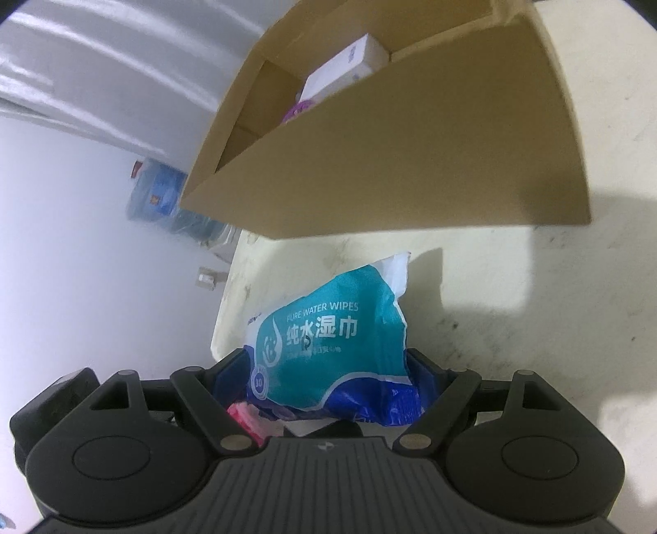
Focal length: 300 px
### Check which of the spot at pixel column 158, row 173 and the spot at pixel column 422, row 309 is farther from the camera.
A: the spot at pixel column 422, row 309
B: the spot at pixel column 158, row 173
B

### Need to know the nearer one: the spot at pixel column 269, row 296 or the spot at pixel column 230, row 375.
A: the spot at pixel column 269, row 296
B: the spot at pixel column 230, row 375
B

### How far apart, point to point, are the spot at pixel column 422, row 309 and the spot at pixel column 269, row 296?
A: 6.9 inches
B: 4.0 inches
A

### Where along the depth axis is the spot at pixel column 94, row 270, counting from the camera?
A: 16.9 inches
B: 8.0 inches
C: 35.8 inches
C

